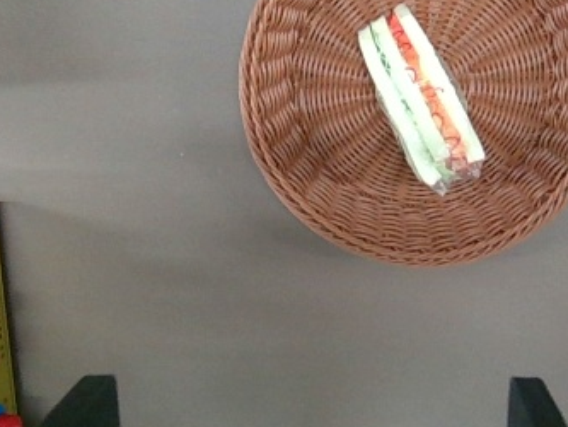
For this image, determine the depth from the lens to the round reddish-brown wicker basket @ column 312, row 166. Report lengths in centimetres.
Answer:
56.7 centimetres.
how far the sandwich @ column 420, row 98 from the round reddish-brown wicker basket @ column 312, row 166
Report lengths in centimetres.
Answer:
13.2 centimetres.
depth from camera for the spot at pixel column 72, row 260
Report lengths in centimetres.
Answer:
65.1 centimetres.
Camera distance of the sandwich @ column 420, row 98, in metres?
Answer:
0.466 metres.
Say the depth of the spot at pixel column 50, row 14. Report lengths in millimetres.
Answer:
579 millimetres.
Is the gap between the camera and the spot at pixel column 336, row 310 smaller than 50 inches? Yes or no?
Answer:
Yes.
